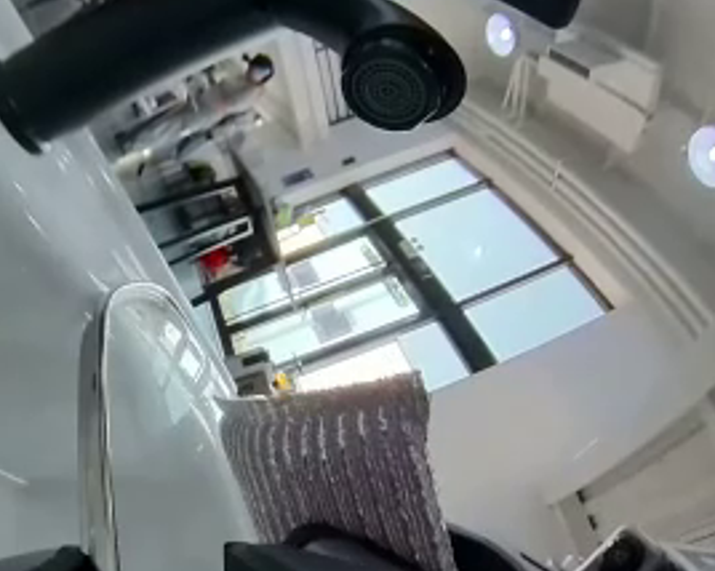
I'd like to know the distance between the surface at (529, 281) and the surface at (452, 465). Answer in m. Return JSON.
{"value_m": 2.31}
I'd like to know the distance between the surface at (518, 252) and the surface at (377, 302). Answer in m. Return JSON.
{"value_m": 1.79}
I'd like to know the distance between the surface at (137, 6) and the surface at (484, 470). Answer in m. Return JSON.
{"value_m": 3.89}
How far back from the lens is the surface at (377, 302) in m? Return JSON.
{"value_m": 4.74}
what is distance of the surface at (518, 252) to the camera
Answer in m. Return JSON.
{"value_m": 5.08}
